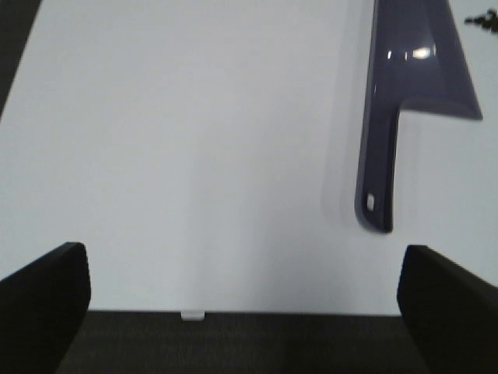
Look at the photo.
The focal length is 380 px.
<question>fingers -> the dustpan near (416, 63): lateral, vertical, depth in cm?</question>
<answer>18.2 cm to the right / 3.3 cm up / 31.6 cm forward</answer>
